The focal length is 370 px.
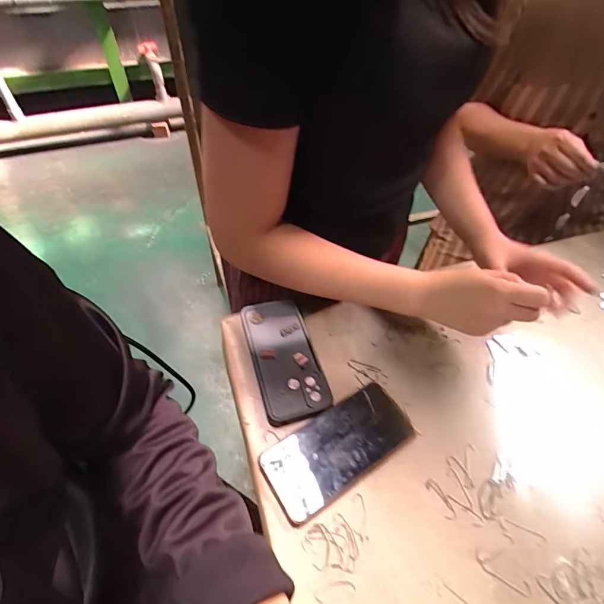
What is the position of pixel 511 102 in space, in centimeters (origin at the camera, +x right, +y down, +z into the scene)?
(41.5, -39.5, 72.6)

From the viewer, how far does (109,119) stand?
2.177m

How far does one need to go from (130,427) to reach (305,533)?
20.5 cm

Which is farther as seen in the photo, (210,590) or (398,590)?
(398,590)

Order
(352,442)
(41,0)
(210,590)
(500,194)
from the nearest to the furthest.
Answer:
(210,590)
(352,442)
(500,194)
(41,0)

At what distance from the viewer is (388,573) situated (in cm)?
34.1

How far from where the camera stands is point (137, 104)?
83.43 inches

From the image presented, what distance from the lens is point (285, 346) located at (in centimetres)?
47.4

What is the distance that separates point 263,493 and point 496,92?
84.1 cm

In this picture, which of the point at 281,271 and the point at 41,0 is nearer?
the point at 281,271

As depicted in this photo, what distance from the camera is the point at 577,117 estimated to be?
0.660m

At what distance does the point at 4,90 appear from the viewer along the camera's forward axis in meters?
1.815

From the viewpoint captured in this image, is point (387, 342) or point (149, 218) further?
point (149, 218)

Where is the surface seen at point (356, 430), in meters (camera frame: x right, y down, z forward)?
(0.061, 0.144, 0.410)

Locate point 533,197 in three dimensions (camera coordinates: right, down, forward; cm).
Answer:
(48.4, -21.9, 76.5)

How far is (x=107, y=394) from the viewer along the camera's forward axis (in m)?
0.244

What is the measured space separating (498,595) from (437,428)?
0.153 m

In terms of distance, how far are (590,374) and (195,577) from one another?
53.1cm

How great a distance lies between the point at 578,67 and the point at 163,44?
207.6cm

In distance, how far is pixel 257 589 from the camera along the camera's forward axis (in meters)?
0.212

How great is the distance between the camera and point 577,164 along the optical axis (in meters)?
0.566

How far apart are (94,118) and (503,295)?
99.37 inches

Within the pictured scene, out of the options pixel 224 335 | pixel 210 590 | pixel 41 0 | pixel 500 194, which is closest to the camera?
pixel 210 590
